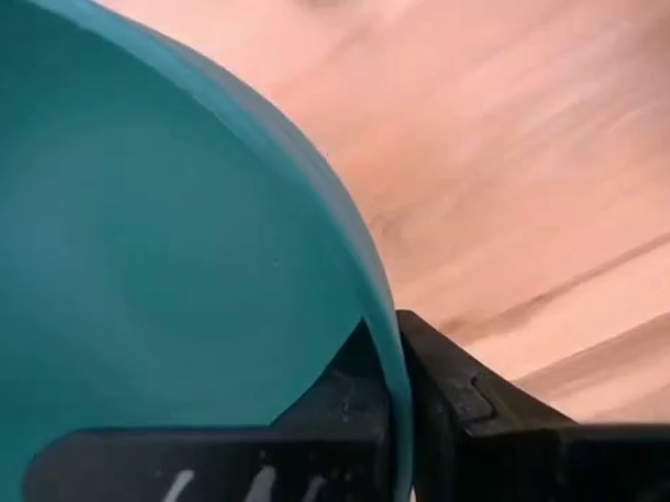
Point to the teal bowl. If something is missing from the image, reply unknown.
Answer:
(113, 251)
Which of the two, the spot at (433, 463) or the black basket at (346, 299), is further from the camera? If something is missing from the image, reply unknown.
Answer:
unknown
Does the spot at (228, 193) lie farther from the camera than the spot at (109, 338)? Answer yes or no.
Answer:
No
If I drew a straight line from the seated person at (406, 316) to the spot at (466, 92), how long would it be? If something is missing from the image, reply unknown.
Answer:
unknown
